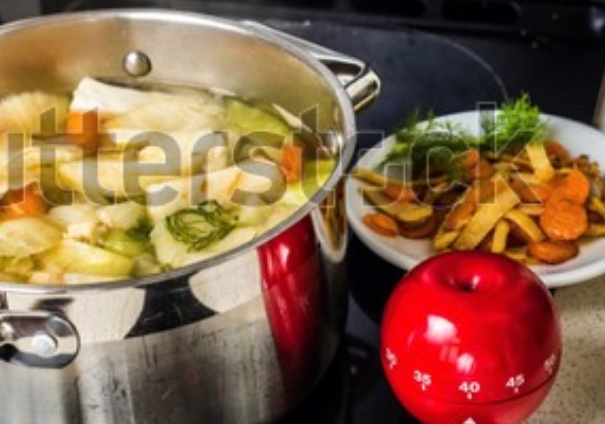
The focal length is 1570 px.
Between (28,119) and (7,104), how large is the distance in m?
0.02

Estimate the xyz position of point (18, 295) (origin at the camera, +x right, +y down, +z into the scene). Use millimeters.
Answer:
(-139, 41, 762)

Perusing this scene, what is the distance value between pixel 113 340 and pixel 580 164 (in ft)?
1.27

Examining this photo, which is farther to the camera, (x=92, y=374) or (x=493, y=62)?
(x=493, y=62)

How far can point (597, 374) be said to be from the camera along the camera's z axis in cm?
93

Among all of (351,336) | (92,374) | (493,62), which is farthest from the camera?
(493,62)

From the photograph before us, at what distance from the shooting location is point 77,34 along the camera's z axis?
103 cm

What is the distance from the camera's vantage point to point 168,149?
0.99m

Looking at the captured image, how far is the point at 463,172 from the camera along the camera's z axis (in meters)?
1.04

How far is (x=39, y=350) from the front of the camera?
781mm

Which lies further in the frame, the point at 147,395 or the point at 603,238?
the point at 603,238

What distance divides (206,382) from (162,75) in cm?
29

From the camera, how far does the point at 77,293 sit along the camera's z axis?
0.76 metres

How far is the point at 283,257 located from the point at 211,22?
0.79 feet

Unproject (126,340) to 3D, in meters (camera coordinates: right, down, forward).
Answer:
(-0.09, 0.06, 0.79)

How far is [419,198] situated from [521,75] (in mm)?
204

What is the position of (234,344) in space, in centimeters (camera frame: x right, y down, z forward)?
(-4, 7, 82)

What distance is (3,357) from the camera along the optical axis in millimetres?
790

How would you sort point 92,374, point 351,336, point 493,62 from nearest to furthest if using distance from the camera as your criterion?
point 92,374 → point 351,336 → point 493,62

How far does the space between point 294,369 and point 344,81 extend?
210mm

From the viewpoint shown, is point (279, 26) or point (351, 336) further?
point (279, 26)

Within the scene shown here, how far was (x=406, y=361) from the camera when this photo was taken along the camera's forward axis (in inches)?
33.4

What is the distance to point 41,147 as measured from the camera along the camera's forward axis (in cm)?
99
